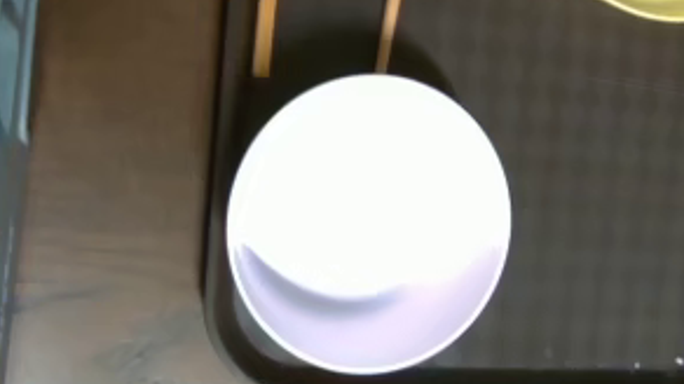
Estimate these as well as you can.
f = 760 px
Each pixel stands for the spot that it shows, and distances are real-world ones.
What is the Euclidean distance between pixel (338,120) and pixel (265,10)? 0.058 m
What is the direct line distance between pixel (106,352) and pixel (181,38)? 0.140 m
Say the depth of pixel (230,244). 0.289 m
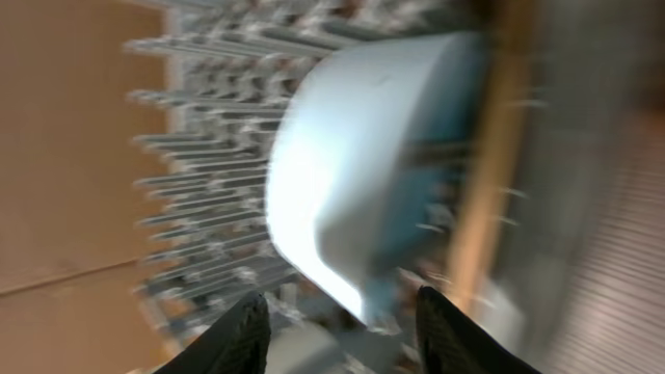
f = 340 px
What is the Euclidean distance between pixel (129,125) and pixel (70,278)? 0.236 m
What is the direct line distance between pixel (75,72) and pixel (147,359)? 0.472 m
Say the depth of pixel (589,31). 0.153 m
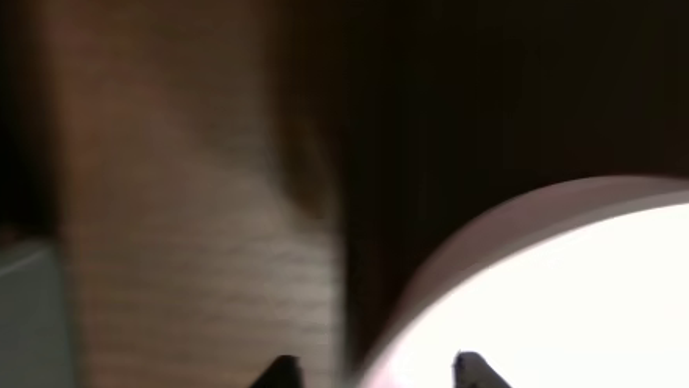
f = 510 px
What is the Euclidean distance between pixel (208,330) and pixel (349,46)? 0.083 m
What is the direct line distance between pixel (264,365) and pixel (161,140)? 0.065 m
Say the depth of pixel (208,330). 0.137 m
